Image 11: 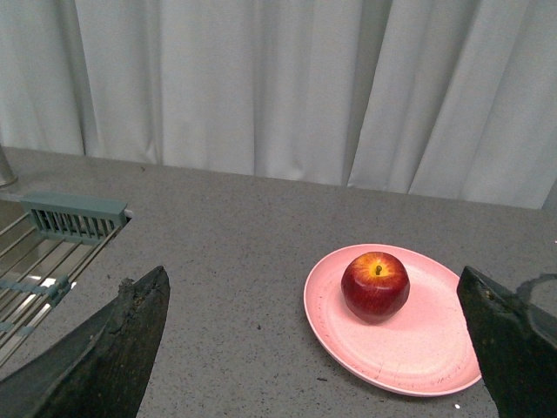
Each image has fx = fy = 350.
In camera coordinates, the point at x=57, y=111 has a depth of 76 centimeters.
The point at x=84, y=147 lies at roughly 83 centimeters from the camera.
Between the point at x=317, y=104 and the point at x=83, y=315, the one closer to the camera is the point at x=83, y=315.
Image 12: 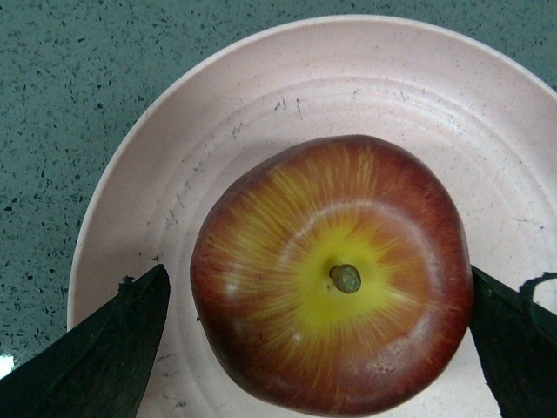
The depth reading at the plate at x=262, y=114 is 15 centimeters.
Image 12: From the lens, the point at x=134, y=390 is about 8 centimeters away.
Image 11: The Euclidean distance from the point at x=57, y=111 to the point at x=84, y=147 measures 10 centimeters.
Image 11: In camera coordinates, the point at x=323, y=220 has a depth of 63 centimeters.
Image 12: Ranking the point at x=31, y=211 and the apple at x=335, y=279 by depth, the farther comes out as the point at x=31, y=211.
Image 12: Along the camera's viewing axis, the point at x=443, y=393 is 15 centimeters out.
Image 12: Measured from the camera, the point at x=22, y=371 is 6 centimeters away.
